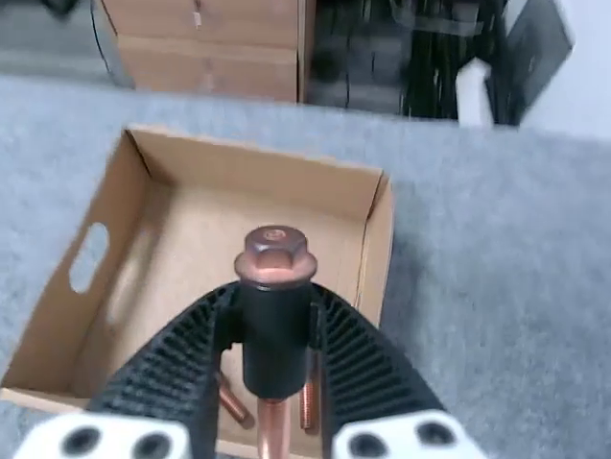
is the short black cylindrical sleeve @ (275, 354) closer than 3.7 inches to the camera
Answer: no
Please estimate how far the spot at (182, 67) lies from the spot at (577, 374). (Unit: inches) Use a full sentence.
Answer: The spot at (577, 374) lies at a distance from the spot at (182, 67) of about 39.9 inches.
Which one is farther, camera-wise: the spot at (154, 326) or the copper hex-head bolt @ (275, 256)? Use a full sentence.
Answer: Of the spot at (154, 326) and the copper hex-head bolt @ (275, 256), the one with the larger depth is the spot at (154, 326).
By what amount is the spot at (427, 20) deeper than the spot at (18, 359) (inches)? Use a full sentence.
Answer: The camera's distance to the spot at (427, 20) is greater than its distance to the spot at (18, 359) by 37.9 inches.
